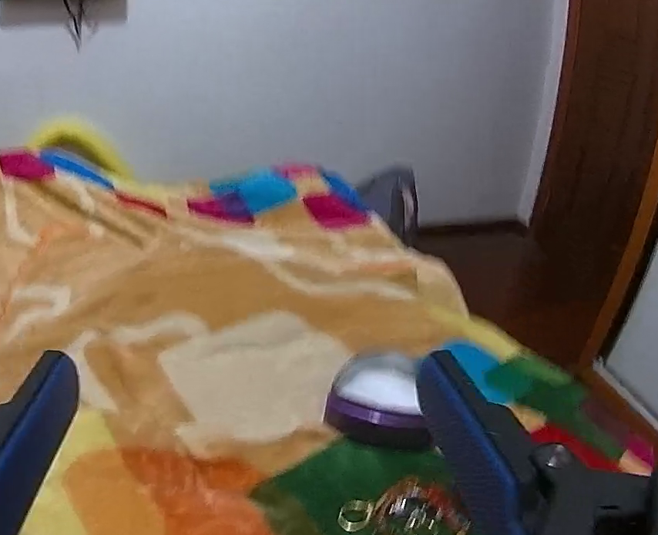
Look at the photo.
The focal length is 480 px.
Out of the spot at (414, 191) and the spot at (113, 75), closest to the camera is the spot at (113, 75).
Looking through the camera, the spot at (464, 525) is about 10.8 inches away.
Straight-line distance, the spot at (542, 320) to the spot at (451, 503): 61.5 inches.
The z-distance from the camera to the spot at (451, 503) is 11.5 inches.
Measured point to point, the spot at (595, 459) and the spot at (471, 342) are 7.5 inches apart.
